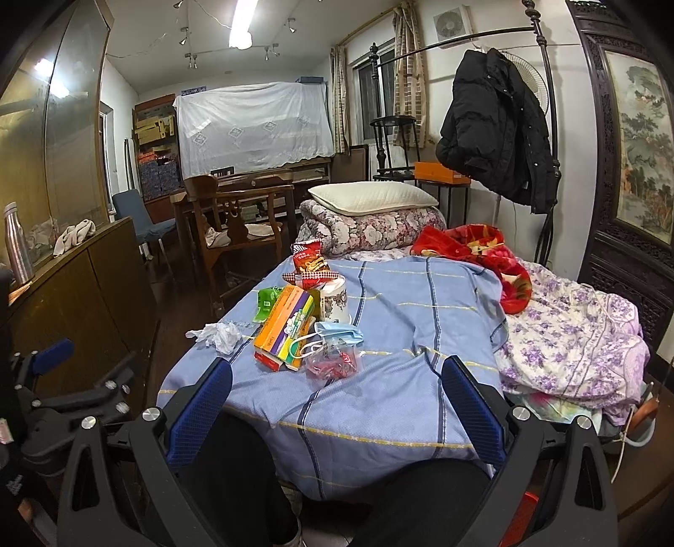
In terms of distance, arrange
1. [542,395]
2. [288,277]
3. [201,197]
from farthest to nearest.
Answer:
[201,197] → [542,395] → [288,277]

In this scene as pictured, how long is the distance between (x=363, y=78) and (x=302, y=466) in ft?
11.138

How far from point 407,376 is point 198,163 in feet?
10.549

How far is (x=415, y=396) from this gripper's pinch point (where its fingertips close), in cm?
21.4

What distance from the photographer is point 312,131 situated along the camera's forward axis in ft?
9.739

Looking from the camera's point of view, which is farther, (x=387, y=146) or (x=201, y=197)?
(x=387, y=146)

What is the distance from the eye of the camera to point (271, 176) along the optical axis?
1.663 metres

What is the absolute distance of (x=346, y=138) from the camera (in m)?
2.747

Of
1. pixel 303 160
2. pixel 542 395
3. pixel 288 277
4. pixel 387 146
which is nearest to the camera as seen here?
pixel 288 277

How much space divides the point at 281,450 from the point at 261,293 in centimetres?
25.0

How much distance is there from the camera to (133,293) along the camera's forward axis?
0.924 meters

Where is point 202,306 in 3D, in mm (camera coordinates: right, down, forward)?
(-859, 120, 1481)

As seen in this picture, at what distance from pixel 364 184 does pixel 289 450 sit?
4.506 feet

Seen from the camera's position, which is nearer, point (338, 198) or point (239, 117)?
point (338, 198)

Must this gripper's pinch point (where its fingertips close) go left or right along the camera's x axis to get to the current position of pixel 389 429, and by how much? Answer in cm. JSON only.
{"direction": "right", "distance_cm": 5.6}

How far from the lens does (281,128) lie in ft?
9.134

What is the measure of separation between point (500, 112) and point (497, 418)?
3.681 feet

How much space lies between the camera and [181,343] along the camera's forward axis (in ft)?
3.768

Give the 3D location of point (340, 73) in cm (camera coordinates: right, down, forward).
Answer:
(1.8, -255.2, 231.0)

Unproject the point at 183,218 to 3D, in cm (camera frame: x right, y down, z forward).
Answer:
(-108.3, -48.0, 152.8)

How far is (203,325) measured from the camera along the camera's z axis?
128.9 cm

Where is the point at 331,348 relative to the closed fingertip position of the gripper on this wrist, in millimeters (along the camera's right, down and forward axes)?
(-10, 46, 215)

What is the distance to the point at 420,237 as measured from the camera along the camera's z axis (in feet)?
4.172

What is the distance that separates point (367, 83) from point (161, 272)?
3010 millimetres

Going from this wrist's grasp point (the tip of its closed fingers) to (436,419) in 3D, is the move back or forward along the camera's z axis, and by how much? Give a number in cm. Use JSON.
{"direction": "forward", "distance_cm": 13.0}

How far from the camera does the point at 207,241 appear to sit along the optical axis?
1248 millimetres
